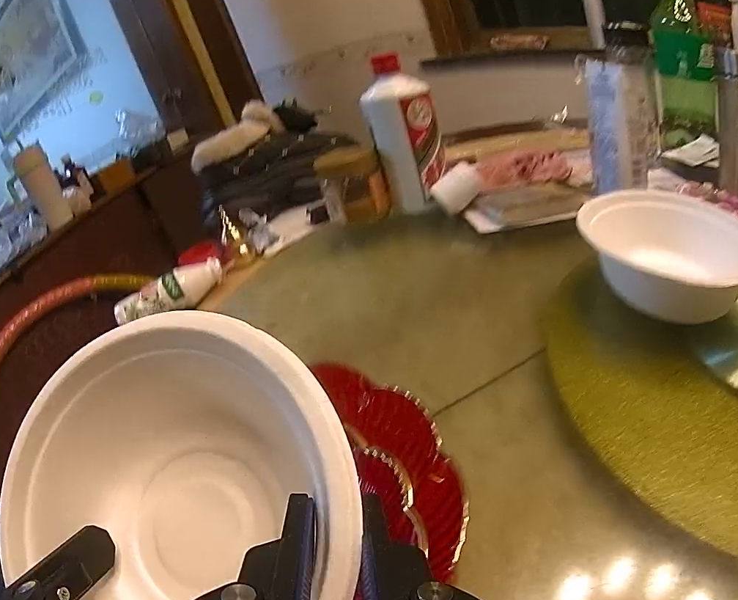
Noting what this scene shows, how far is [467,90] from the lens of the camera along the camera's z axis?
154.5cm

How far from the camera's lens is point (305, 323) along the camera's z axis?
41.5 centimetres

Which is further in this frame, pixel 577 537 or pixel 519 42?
pixel 519 42

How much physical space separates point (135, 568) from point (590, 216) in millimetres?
357

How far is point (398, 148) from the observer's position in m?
0.47

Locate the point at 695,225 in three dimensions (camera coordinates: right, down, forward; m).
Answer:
(0.270, -0.077, 0.302)

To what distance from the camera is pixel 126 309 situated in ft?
1.58

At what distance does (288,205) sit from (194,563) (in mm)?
597

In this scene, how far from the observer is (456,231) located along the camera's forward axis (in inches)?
19.41

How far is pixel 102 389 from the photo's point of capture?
0.14 meters

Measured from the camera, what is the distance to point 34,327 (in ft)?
2.96

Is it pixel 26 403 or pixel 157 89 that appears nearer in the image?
pixel 26 403

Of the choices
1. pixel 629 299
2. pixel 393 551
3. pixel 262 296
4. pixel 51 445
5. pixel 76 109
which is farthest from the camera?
pixel 76 109

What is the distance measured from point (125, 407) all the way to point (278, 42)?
6.442 ft

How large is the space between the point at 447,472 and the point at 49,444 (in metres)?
0.15

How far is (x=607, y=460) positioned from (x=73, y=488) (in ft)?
0.84

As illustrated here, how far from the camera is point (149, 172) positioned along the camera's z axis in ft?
4.13

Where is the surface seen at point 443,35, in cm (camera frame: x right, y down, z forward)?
(28.6, -98.4, 144.2)

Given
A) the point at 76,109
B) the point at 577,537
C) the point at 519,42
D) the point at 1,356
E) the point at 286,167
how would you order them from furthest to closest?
the point at 519,42, the point at 76,109, the point at 1,356, the point at 286,167, the point at 577,537

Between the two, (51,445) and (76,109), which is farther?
(76,109)

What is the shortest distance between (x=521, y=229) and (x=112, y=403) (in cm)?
42.6

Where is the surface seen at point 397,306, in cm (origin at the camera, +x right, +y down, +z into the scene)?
(2.5, 0.5, 40.4)

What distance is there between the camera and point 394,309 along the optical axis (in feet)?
1.31
